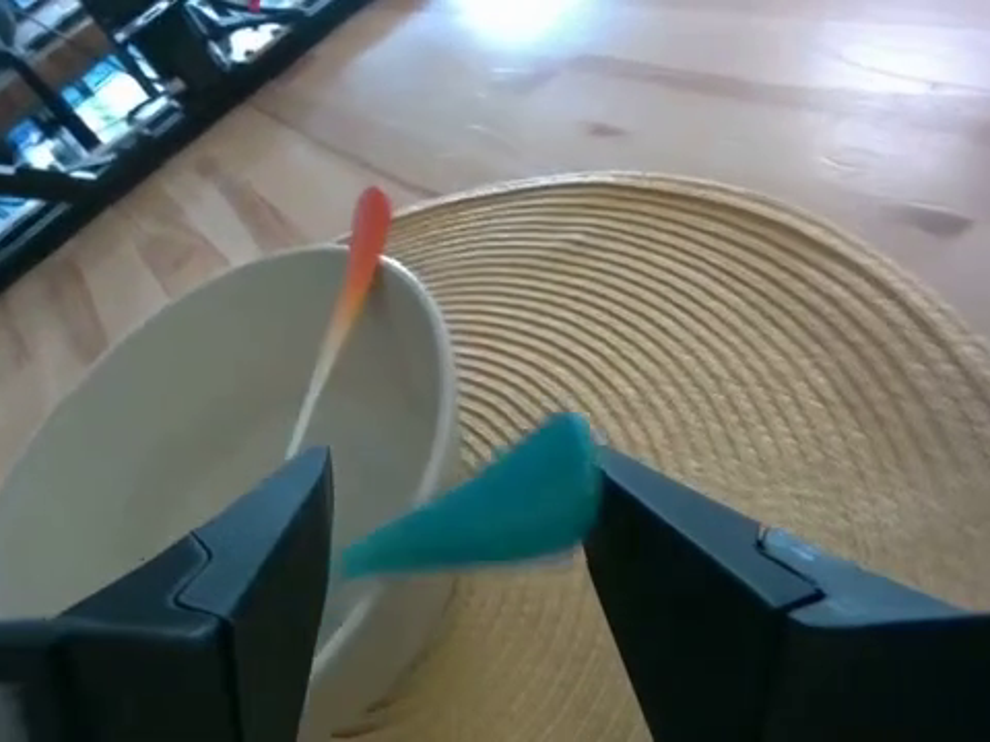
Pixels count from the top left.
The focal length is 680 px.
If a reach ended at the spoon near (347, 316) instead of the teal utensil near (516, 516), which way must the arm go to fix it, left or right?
right

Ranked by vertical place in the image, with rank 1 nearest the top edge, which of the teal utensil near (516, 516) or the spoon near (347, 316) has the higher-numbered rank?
the teal utensil

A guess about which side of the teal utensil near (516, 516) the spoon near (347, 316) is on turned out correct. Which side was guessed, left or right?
left

